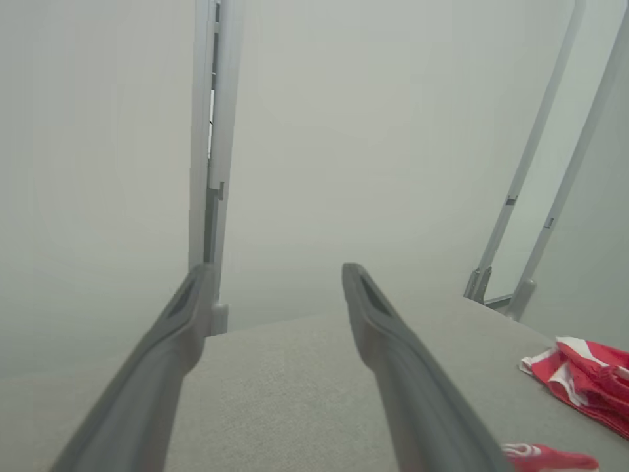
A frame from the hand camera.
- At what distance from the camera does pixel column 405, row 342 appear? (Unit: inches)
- about 2.9 in
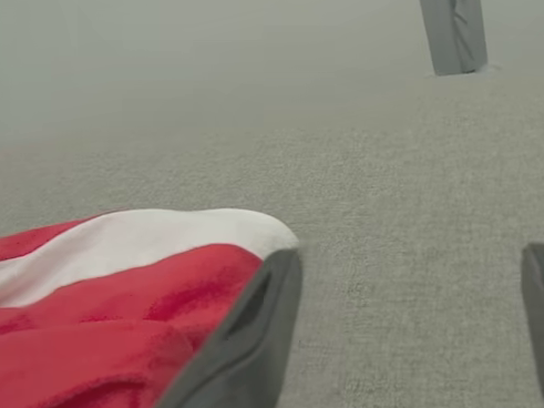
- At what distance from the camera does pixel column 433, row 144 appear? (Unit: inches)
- about 11.6 in
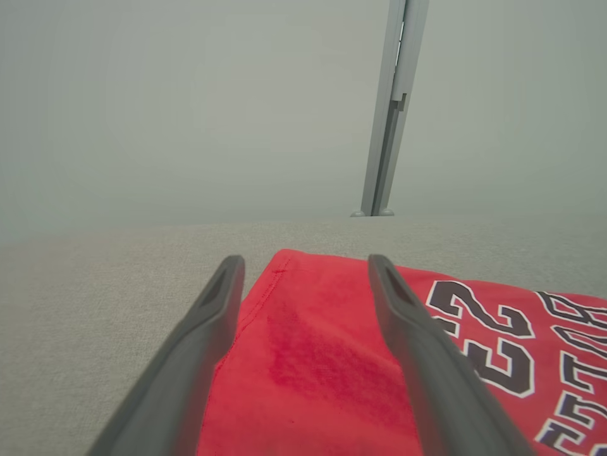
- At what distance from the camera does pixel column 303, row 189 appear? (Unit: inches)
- about 27.5 in
